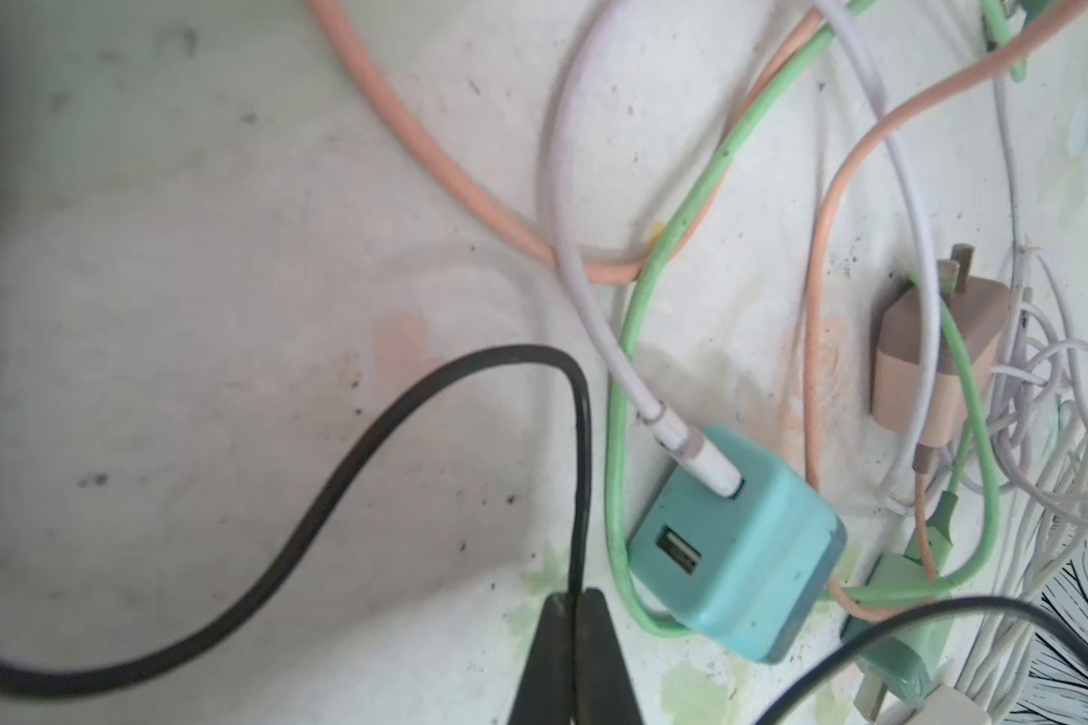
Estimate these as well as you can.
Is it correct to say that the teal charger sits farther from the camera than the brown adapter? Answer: No
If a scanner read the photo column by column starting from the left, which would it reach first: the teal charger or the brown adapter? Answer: The teal charger
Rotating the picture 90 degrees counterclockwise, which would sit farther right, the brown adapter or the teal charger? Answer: The teal charger
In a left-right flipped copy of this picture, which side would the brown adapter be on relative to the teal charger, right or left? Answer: Left
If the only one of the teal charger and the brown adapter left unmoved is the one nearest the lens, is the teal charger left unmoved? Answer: Yes
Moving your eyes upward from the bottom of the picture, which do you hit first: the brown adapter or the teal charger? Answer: The teal charger
